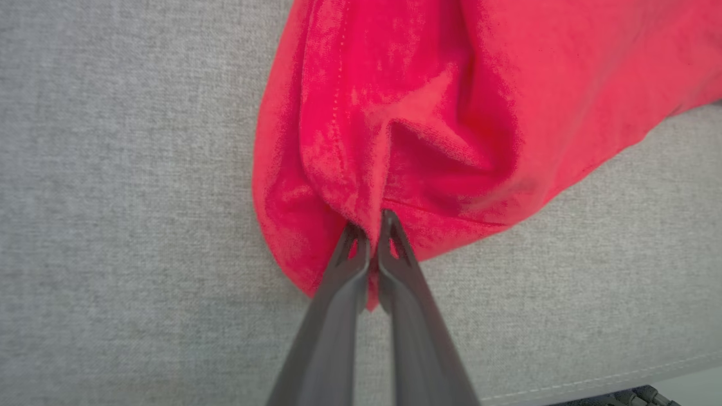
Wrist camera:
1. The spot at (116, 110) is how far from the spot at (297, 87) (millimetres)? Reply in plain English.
The segment joining the spot at (297, 87) and the spot at (116, 110) has a length of 61 millimetres.
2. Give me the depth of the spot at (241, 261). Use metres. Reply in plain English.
The spot at (241, 261) sits 0.109 metres from the camera.
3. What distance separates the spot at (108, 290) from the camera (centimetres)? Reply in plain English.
The distance between the lens and the spot at (108, 290) is 9.9 centimetres.
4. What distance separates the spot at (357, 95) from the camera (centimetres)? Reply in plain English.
Seen from the camera, the spot at (357, 95) lies at a depth of 11.0 centimetres.
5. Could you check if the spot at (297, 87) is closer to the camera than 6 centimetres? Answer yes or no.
no
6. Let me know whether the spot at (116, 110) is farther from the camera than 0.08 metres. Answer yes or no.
yes
